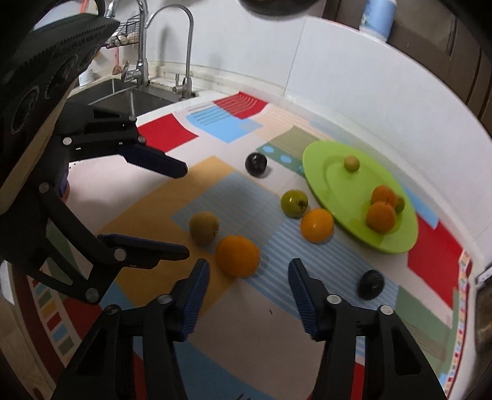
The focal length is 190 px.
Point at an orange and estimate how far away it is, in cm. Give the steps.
Pixel: (236, 254)
Endpoints: (215, 256), (259, 256)
Size in the image = 259 - 215 = 44 px
Actual size ≈ 3.4 cm
Distance = focal length × actual size / size in the image = 190 × 3.4 / 44 = 14.7 cm
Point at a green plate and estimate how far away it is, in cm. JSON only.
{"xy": [344, 192], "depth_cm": 23.9}
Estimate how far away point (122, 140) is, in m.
0.110
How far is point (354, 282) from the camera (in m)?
0.162
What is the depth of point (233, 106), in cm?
35.0
